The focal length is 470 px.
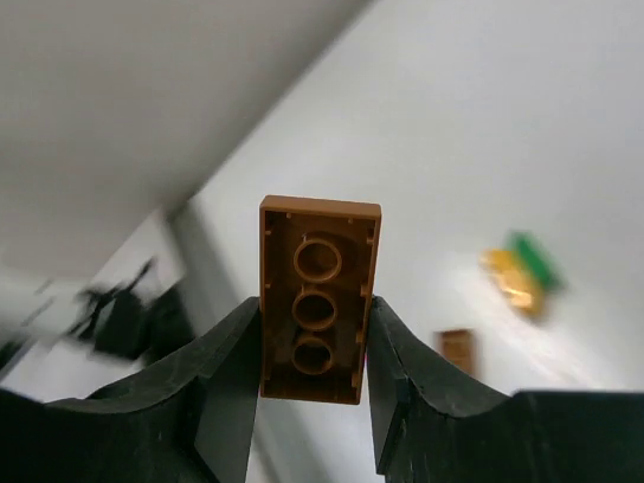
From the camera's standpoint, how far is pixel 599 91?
434 millimetres

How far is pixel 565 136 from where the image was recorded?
0.436 m

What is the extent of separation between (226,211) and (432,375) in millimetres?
648

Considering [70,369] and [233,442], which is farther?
[70,369]

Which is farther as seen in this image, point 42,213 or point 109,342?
point 42,213

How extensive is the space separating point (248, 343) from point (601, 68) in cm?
47.9

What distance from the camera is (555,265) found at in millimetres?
393

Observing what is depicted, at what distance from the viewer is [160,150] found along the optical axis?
78.4 centimetres

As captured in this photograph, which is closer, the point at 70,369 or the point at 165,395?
the point at 165,395

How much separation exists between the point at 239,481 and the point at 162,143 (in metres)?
0.746

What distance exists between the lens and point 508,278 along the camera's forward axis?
0.386m

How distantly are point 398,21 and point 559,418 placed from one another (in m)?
0.705

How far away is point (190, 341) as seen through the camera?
625mm

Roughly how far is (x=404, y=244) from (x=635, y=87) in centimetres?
25.8

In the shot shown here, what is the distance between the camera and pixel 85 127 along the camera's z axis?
0.711 metres

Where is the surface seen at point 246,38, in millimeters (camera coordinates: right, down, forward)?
(-120, -324, 744)

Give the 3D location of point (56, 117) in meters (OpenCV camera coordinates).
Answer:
(-0.389, -0.181, 0.685)

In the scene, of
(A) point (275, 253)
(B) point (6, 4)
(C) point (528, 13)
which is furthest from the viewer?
(B) point (6, 4)

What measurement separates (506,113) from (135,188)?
60.5 cm

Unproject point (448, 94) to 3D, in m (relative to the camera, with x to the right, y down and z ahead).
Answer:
(0.148, -0.173, 0.544)

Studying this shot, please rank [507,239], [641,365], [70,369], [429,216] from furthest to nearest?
[70,369] → [429,216] → [507,239] → [641,365]

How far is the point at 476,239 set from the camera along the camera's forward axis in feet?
1.463

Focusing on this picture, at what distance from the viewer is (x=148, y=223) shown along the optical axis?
0.824 meters
